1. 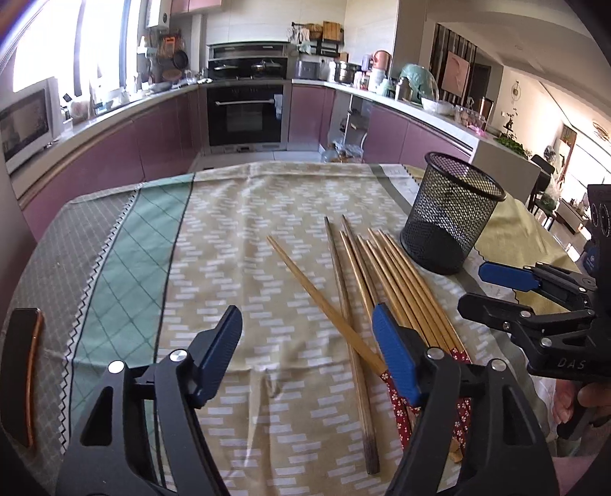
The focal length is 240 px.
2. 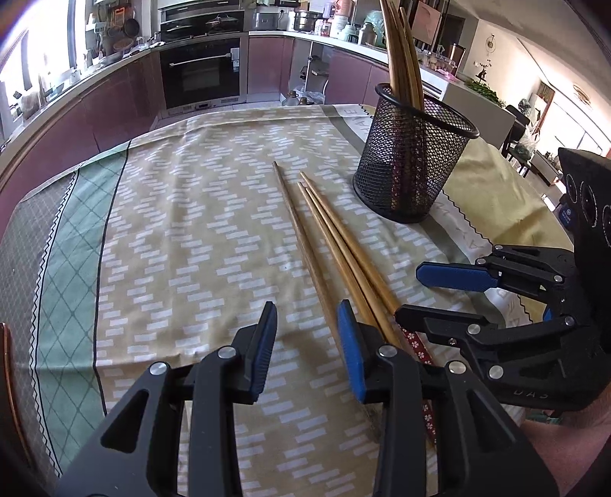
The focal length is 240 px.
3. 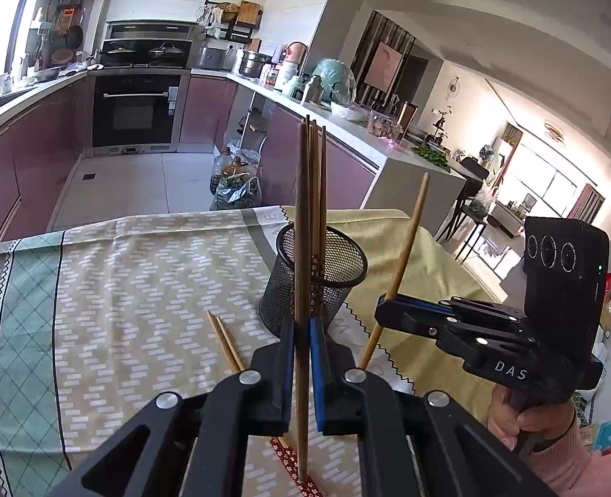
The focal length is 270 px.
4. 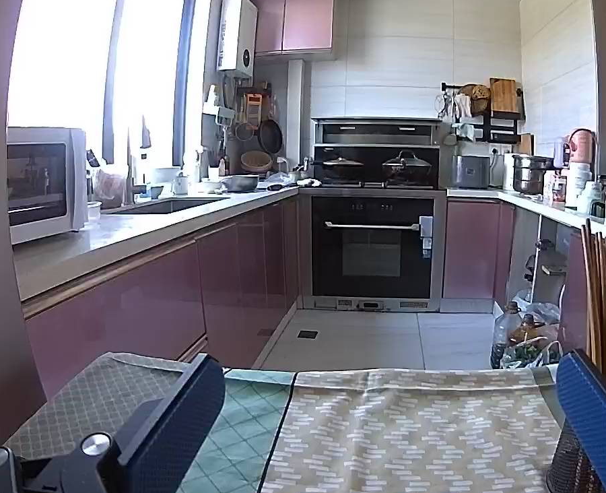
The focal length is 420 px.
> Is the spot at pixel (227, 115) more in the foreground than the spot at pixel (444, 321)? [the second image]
no
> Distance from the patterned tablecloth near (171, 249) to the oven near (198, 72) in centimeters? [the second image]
232.8 centimeters
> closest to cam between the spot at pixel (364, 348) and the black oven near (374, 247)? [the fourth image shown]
the spot at pixel (364, 348)
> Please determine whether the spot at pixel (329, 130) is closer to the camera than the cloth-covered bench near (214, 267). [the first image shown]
no
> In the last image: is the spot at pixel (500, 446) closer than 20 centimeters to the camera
no
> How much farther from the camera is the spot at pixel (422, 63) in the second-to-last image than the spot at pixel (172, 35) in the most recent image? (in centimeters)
122.1 centimeters
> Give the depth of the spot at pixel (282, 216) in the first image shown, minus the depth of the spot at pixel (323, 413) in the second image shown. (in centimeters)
15.0 centimeters
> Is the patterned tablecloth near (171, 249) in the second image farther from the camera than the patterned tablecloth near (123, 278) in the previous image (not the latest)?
no
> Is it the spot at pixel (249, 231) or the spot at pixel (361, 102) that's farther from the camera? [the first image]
the spot at pixel (361, 102)
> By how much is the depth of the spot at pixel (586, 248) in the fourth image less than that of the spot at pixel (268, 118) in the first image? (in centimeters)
180.6 centimeters
